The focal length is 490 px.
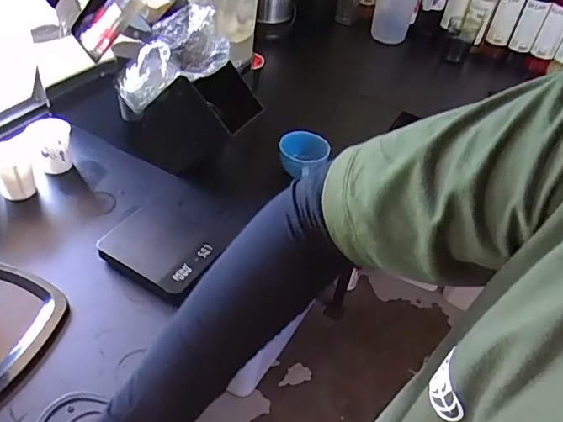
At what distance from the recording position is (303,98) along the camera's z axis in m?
1.402

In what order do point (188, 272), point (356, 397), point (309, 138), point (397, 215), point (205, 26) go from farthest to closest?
point (356, 397) > point (309, 138) > point (205, 26) > point (188, 272) > point (397, 215)

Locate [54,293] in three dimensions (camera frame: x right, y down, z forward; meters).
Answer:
(-0.326, 0.119, 0.705)

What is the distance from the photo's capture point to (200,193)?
906 mm

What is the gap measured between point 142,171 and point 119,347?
359mm

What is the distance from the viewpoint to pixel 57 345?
654 millimetres

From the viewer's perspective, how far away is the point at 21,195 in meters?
0.826

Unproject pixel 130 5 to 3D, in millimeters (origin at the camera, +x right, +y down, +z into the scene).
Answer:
(-242, -330, 785)

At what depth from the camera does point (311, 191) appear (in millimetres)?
371

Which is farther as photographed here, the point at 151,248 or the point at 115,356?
the point at 151,248

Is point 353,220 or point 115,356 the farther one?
point 115,356

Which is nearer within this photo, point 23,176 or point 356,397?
point 23,176

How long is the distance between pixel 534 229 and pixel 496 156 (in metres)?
0.043

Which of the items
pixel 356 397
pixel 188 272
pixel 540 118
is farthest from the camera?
pixel 356 397

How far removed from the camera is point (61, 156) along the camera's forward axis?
0.870 meters

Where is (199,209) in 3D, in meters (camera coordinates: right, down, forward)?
(-0.144, -0.002, 0.855)

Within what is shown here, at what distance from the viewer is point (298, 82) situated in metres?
1.355

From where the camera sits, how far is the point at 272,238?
0.368 m

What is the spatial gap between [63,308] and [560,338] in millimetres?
643

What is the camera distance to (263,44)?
1.324 m

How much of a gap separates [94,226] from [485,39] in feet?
4.018

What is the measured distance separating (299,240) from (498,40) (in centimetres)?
137.1

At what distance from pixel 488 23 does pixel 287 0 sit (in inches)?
23.35
